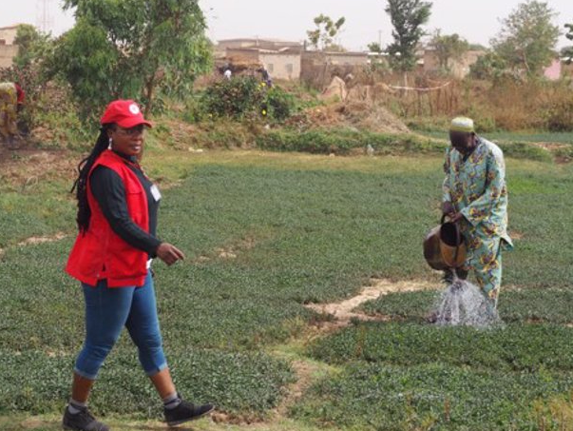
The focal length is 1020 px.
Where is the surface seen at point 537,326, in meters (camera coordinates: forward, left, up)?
(8.98, -2.21, -0.98)

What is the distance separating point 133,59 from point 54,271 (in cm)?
1263

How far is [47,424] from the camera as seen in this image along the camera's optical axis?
241 inches

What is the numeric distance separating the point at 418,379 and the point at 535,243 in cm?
841

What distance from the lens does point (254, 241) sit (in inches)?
589

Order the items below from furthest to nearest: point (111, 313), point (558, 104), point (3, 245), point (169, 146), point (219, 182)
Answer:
point (558, 104), point (169, 146), point (219, 182), point (3, 245), point (111, 313)

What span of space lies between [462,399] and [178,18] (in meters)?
17.7

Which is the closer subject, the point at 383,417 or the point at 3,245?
the point at 383,417

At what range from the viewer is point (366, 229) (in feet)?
51.7

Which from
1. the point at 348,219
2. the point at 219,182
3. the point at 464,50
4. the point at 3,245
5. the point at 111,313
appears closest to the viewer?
the point at 111,313

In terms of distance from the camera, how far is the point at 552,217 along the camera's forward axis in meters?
17.4

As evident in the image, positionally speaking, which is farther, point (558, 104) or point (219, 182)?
point (558, 104)

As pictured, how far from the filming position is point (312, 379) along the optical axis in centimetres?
744

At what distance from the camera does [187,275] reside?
11.7 m

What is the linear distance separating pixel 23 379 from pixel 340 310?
4.37m

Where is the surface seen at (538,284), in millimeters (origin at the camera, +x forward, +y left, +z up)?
(12020, -2967, -806)

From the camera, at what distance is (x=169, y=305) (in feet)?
32.3

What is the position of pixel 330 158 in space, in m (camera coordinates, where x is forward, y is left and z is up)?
(26.85, -1.15, 1.50)

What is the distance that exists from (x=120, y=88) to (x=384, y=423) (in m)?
18.1

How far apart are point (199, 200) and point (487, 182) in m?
9.56

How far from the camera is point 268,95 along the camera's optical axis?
31700 millimetres

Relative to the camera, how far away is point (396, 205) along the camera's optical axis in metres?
18.3

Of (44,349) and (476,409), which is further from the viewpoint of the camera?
(44,349)
